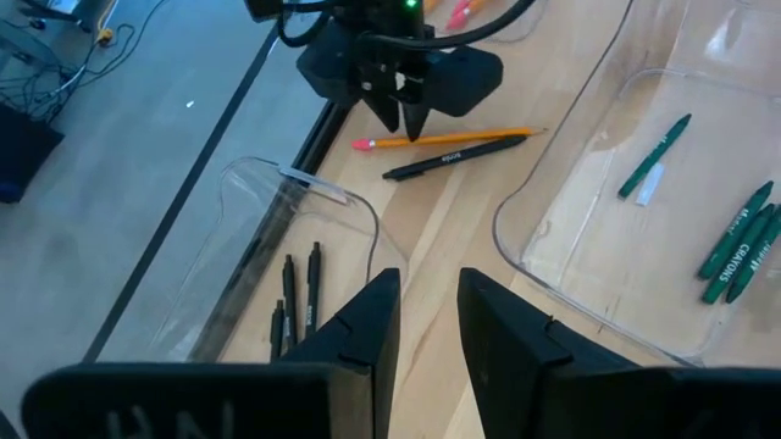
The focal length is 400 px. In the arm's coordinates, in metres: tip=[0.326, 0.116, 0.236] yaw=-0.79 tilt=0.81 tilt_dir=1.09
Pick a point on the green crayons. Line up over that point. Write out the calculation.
Green crayons: pixel (736, 239)
Going straight down, the gripper lands at: (500, 360)
Offset right in the image ~ 0.181 m
Offset up in the image ~ 0.078 m
Image right, in the arm's axes = (cos(yaw), sin(yaw)) = (cos(-0.79), sin(-0.79)) = (0.704, -0.710)
Image up, in the arm's axes = (-sin(yaw), cos(yaw)) = (0.710, 0.704)
Move = offset right * image right + offset up * image up = 0.181 * (0.704, -0.710) + 0.078 * (0.710, 0.704) = (0.183, -0.074) m
Goal = tip + move = (0.326, 0.116) + (0.183, -0.074) = (0.509, 0.042) m
Distance to move = sqrt(0.183**2 + (-0.074)**2) = 0.197 m
Lined up before the move (within 0.02 m)? 0.197 >= 0.02, so no
